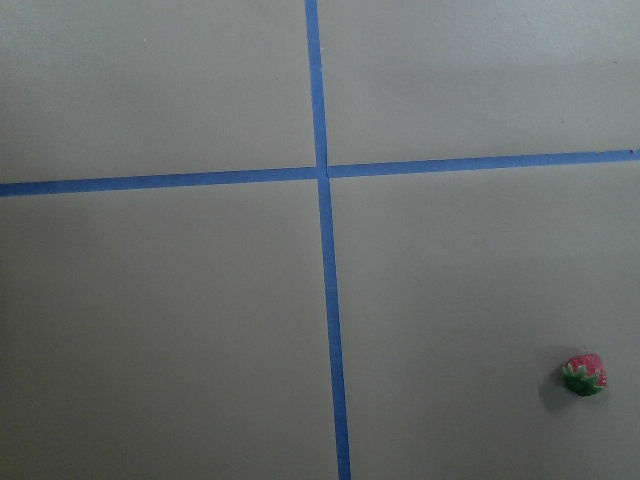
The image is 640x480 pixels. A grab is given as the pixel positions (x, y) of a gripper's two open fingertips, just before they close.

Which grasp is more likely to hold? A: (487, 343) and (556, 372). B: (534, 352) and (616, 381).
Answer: B

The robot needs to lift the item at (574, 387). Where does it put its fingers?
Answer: [[568, 342], [584, 402]]

